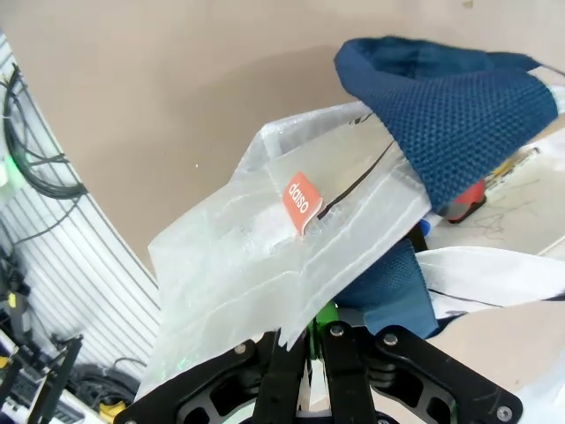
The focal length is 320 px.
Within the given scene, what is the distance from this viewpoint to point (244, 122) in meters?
0.27

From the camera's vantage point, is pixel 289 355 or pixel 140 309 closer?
pixel 289 355

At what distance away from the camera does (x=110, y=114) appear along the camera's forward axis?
0.25m

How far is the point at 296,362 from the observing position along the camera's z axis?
3.45 inches

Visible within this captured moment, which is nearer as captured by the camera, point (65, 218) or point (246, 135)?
point (246, 135)

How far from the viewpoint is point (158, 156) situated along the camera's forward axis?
0.28 m

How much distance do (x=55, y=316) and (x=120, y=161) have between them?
56.4 centimetres

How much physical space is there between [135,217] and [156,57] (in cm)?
15.4

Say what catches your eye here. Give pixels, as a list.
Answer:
- orange tag (302, 201)
- navy strap (455, 111)

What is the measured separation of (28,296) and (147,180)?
1.906ft

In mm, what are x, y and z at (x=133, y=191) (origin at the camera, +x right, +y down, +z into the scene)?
(-148, -25, 284)

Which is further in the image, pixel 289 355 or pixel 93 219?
pixel 93 219

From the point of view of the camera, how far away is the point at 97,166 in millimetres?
271

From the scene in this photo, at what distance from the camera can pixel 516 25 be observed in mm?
250

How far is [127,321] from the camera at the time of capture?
0.60m

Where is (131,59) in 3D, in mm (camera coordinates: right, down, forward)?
(-138, -140, 238)

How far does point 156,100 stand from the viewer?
0.837ft

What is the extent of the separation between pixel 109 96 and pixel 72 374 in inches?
30.44
